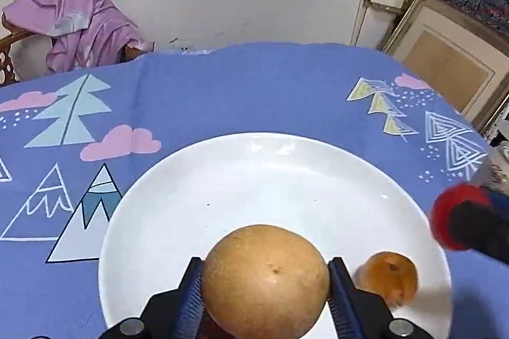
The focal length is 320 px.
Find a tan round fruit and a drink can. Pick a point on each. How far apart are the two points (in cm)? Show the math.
Tan round fruit: at (265, 277), depth ≈ 10.1 cm
Drink can: at (507, 171), depth ≈ 25.5 cm
Difference in the image plane ≈ 24.5 cm
Depth difference = 25.5 − 10.1 = 15.4 cm
Straight-line distance = √(difference in the image plane² + depth difference²) = √(24.5² + 15.4²) = 28.9 cm
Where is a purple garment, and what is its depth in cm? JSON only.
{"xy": [87, 31], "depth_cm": 73.6}
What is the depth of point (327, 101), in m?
0.424
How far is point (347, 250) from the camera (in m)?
0.260
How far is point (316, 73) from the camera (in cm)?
47.0
